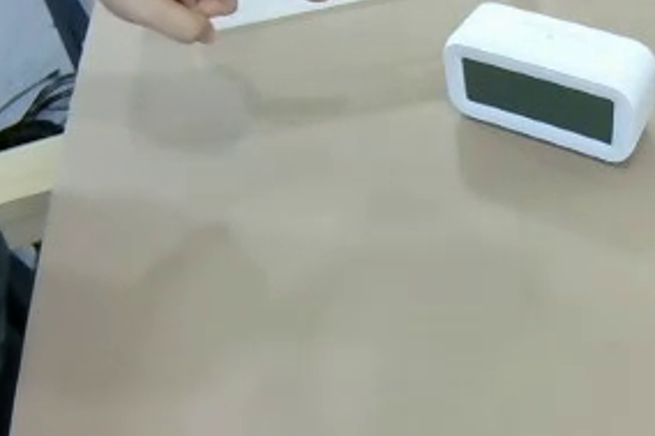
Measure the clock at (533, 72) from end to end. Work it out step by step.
Real span: about 14.0 cm
Endpoints: (446, 44), (650, 110)
Apparent span = sqrt((650 - 446)^2 + (110 - 44)^2) = 214 px
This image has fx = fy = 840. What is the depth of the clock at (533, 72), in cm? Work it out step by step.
Depth = focal length * real span / apparent span = 840 * 14.0 / 214 = 55.0 cm
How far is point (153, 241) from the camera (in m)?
0.592
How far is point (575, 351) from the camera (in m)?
0.473
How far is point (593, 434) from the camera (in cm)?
44.4
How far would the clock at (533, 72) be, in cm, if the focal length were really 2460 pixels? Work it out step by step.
Depth = focal length * real span / apparent span = 2460 * 14.0 / 214 = 160.9 cm
